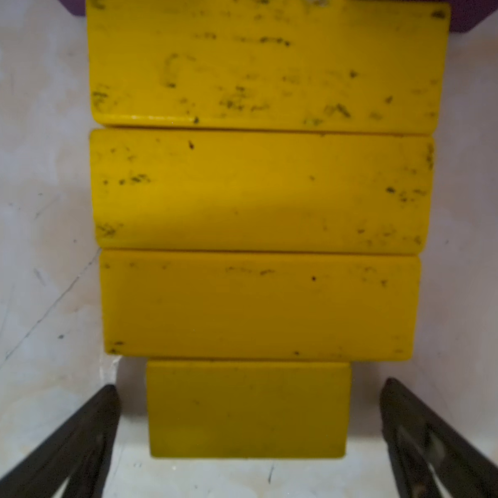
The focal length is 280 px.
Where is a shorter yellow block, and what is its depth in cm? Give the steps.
Position in the image: (247, 409)
Endpoints: (147, 408), (349, 411)
Span in the image = sqrt((349 - 147)^2 + (411 - 408)^2) = 202 px
Actual span: about 6.1 cm
Distance from the camera = focal length * actual span / span in the image = 280 * 6.1 / 202 = 8.5 cm
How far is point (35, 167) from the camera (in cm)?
9.0
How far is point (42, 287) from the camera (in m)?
0.10
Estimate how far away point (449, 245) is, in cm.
9.5
